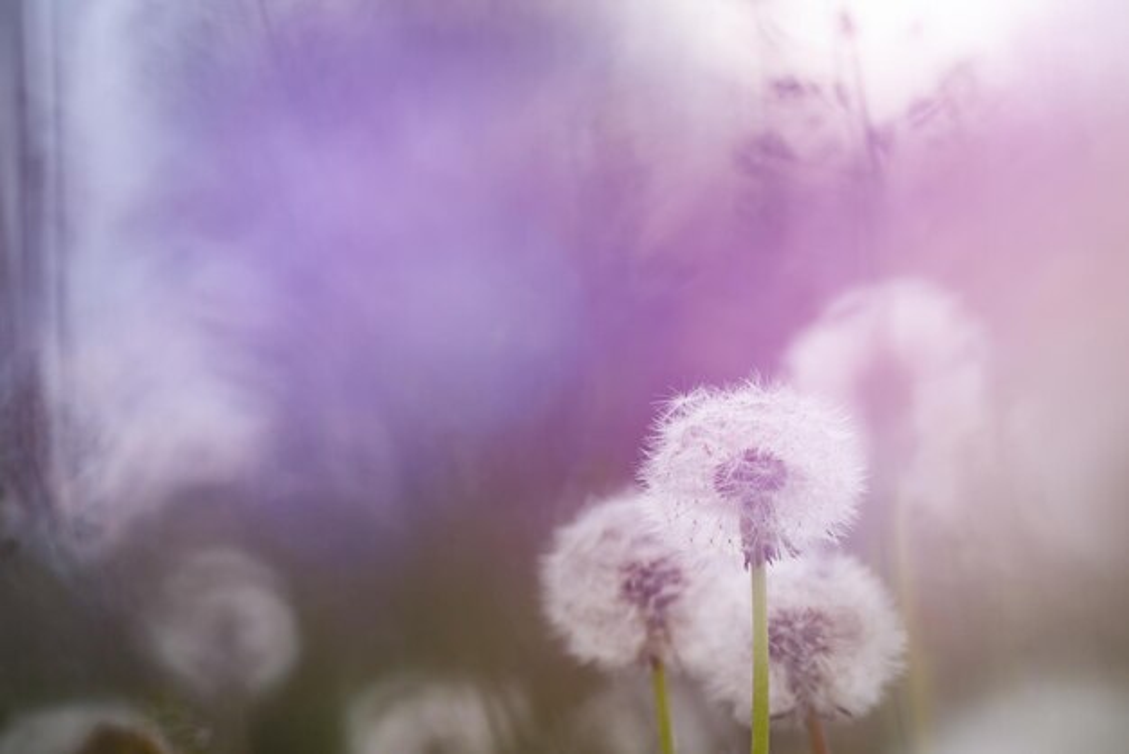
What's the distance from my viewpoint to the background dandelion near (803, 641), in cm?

Somewhere near 33.2 cm.

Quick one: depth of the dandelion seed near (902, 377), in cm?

Close to 35.5 cm.

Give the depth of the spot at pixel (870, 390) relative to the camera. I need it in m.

It's roughly 0.354 m from the lens.

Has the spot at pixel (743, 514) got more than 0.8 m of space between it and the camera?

no

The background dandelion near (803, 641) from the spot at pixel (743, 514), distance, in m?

Roughly 0.032 m.

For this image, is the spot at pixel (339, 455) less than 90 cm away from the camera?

yes

